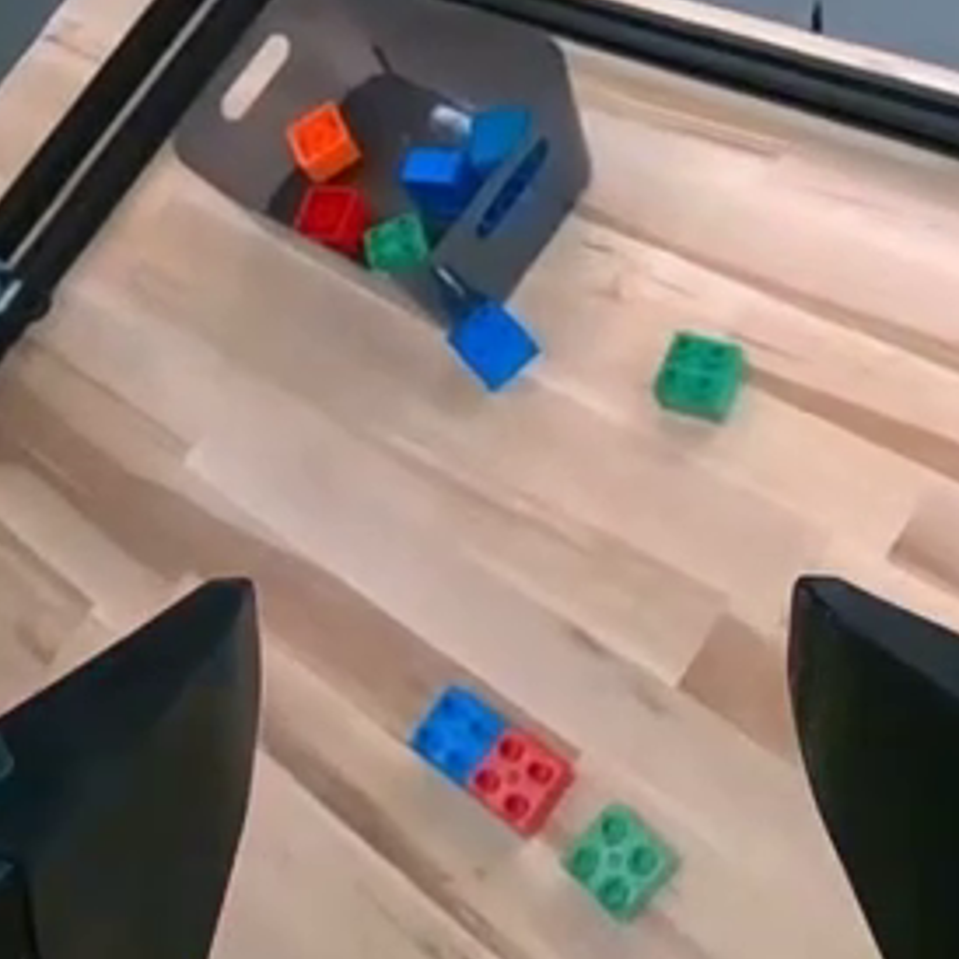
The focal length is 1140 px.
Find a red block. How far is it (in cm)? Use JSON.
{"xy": [526, 775], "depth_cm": 47.5}
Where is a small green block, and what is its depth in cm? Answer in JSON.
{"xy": [621, 859], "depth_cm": 44.3}
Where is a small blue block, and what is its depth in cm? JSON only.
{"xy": [456, 736], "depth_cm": 48.9}
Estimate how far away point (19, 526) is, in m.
0.659
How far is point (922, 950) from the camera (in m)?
0.083
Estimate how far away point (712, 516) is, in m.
0.502
